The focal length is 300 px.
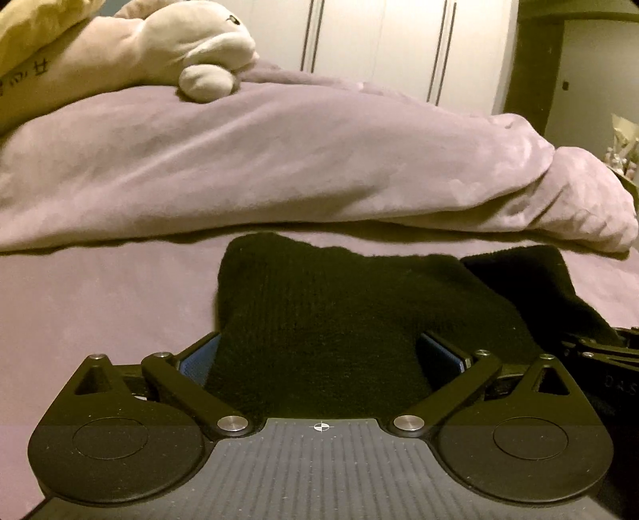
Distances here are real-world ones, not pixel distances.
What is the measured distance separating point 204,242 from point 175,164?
82 mm

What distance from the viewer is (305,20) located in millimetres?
1319

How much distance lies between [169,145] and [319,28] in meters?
1.68

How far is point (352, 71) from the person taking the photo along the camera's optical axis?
150.4 centimetres

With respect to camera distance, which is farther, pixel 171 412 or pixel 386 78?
pixel 386 78

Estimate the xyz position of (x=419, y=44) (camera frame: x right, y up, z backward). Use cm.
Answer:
(59.0, 131.2, -136.4)

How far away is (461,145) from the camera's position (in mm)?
320

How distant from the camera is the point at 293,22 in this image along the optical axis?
4.360 ft

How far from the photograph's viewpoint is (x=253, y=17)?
129.8 cm

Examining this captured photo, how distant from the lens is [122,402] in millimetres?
57

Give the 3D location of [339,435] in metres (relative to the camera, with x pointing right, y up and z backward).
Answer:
(0.004, -0.038, -0.058)

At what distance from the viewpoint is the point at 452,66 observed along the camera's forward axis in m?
1.42

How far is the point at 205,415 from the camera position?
62 mm

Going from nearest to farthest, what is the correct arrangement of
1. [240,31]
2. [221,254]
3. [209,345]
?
1. [209,345]
2. [221,254]
3. [240,31]

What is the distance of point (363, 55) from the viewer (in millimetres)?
1442

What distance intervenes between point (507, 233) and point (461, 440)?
37.3cm

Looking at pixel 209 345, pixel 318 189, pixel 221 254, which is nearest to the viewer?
pixel 209 345

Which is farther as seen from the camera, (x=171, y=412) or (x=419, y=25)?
(x=419, y=25)

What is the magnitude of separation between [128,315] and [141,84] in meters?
0.33

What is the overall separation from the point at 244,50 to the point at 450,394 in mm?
393

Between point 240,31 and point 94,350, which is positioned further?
point 240,31

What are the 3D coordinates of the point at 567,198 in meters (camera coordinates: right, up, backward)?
(0.363, 0.095, -0.319)

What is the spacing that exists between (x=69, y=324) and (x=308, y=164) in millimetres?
243
